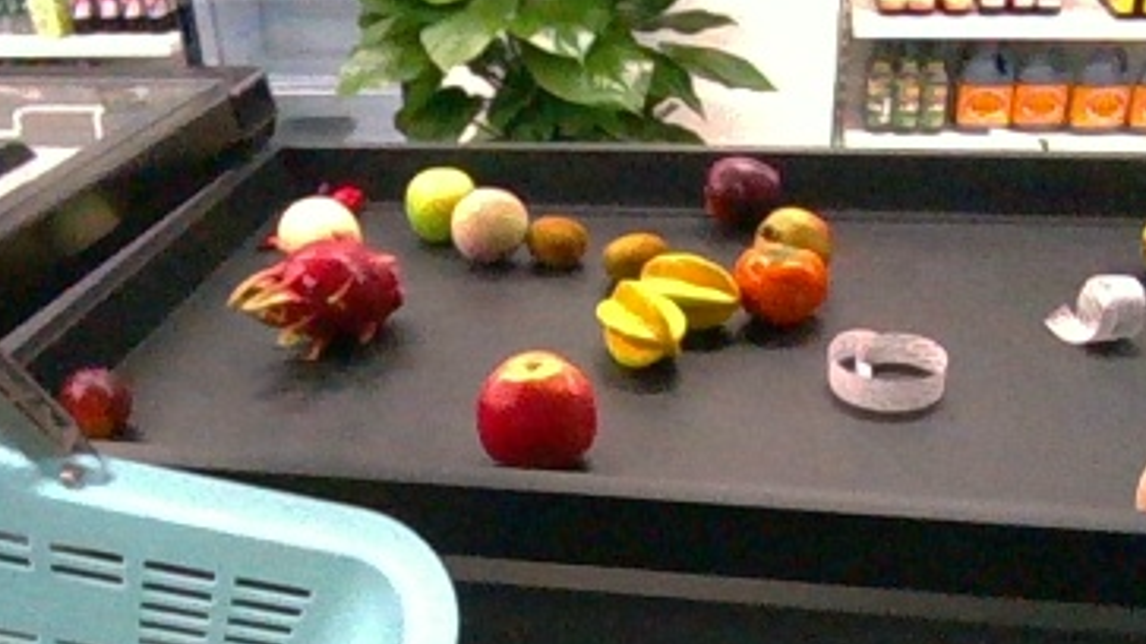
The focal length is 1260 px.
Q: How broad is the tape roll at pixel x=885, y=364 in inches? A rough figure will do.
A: 4 inches.
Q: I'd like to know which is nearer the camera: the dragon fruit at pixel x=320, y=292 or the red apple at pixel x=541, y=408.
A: The red apple.
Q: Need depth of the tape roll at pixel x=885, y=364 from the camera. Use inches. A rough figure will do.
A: 43 inches.
